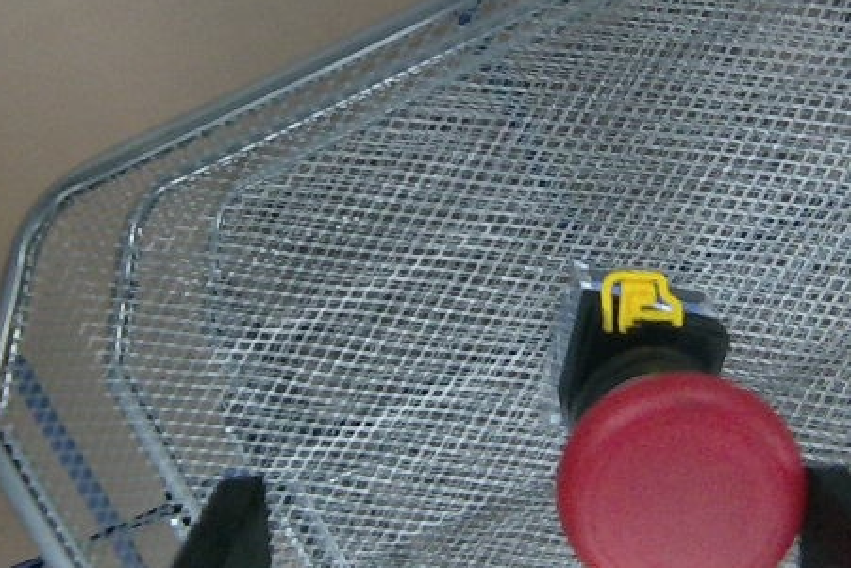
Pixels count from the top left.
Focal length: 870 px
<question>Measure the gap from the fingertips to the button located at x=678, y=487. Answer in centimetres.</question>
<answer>About 3.1 centimetres straight-line.</answer>
